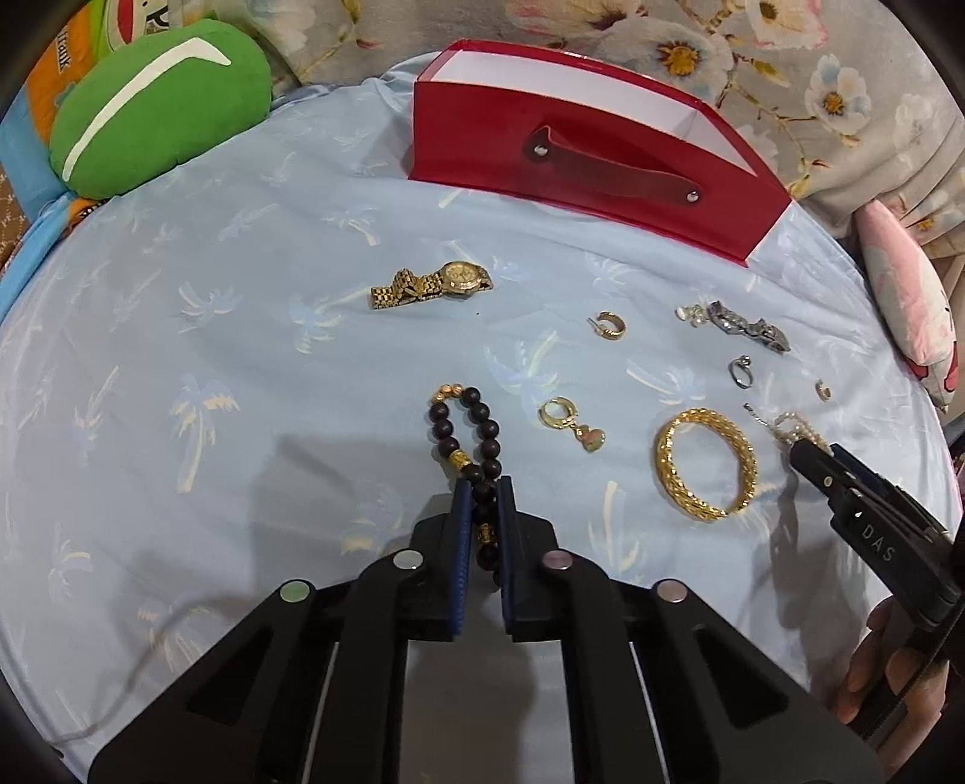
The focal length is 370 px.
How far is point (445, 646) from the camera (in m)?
0.102
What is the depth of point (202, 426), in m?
0.129
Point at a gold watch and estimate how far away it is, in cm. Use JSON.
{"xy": [432, 283], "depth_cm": 18.7}
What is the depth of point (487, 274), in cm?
19.8
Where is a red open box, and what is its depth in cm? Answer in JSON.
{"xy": [591, 162], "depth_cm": 20.0}
